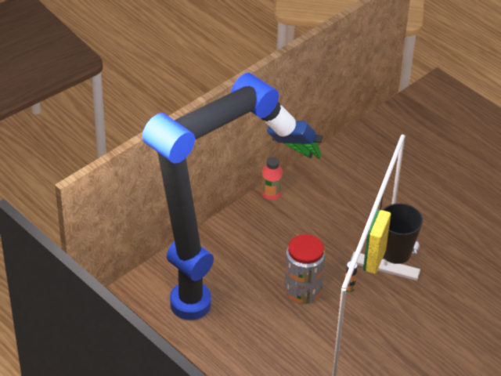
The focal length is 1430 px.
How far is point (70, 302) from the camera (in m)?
2.792
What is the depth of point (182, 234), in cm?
300.2
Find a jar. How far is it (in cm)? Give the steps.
Pixel: (304, 269)
Endpoints: (302, 303), (306, 234)
Span in the image = sqrt((306 - 302)^2 + (303 - 234)^2) = 69 px
True span: about 16.0 cm
Depth = focal length * true span / span in the image = 1430 * 16.0 / 69 = 331.6 cm
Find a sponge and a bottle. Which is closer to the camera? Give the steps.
Sponge: at (376, 241), depth: about 286.1 cm
Bottle: at (272, 179), depth: about 341.4 cm
Depths: 286.1 < 341.4
Closer to the camera: sponge
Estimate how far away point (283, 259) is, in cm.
332.8
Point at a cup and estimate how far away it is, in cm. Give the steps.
Pixel: (401, 232)
Endpoints: (402, 203), (403, 262)
Span in the image = sqrt((403 - 402)^2 + (262 - 203)^2) = 59 px
True span: about 12.4 cm
Depth = focal length * true span / span in the image = 1430 * 12.4 / 59 = 300.5 cm
